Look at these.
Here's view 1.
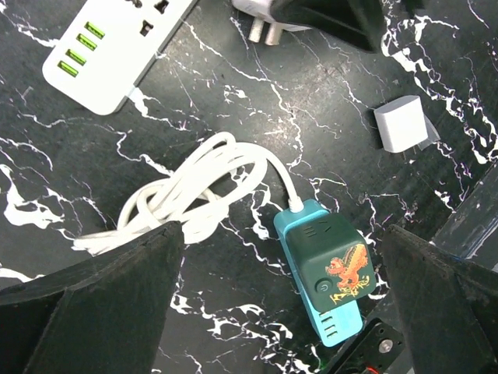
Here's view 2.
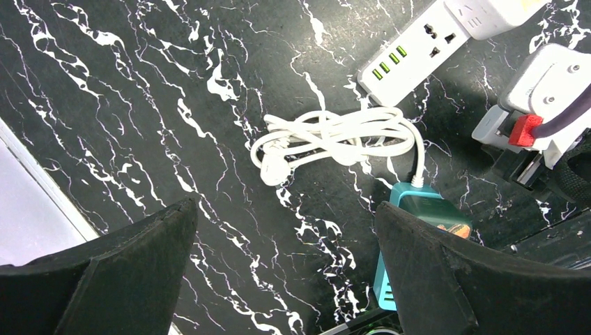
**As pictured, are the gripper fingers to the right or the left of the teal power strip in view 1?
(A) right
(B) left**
B

